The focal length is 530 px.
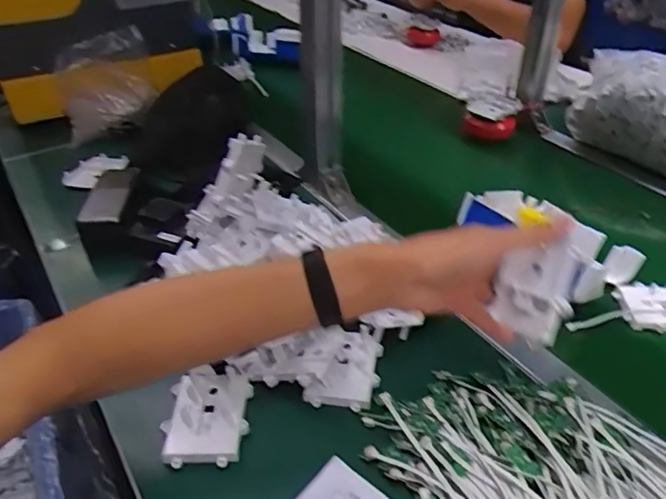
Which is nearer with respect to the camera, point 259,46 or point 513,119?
point 513,119

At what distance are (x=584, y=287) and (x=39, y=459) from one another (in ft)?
2.045

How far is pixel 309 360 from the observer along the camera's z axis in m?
0.492

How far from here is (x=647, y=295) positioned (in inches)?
22.92

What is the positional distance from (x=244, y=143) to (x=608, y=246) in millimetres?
436

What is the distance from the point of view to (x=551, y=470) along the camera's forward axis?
1.335 ft

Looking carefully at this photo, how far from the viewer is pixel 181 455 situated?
1.435ft

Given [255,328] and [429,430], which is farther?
[429,430]

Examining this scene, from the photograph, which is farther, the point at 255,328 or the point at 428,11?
the point at 428,11

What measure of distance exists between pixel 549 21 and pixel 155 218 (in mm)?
660

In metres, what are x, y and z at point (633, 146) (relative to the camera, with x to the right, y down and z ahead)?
(0.463, -0.158, 0.795)

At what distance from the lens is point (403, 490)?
16.33 inches

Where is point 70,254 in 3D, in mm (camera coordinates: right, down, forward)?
(-317, 6, 663)

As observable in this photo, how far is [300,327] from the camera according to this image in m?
0.387

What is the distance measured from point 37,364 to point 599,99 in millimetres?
830

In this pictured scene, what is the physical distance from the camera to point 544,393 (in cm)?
47.0

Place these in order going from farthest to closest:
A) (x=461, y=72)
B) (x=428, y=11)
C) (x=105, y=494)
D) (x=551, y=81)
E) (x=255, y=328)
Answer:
1. (x=428, y=11)
2. (x=461, y=72)
3. (x=551, y=81)
4. (x=105, y=494)
5. (x=255, y=328)

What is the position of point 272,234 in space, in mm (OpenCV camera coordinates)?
(-63, -15, 557)

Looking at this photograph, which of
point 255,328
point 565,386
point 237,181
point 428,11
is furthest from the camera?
point 428,11

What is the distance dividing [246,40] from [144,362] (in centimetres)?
99.0

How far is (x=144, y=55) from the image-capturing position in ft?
3.032

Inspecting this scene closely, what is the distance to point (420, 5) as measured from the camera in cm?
131.5

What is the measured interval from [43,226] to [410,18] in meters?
1.026
